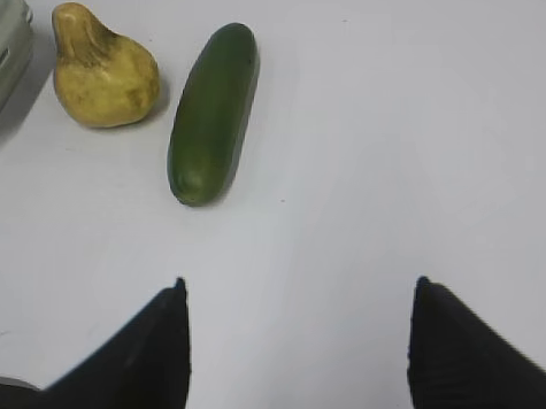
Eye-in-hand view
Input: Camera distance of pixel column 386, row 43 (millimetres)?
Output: ~502 mm.
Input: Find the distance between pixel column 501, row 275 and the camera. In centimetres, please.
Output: ~37.0 cm.
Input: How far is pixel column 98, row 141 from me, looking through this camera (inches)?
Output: ~17.1 in.
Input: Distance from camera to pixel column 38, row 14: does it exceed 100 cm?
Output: No.
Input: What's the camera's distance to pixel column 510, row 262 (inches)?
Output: ~14.8 in.
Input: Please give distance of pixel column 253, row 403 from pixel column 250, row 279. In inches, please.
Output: ~3.1 in.
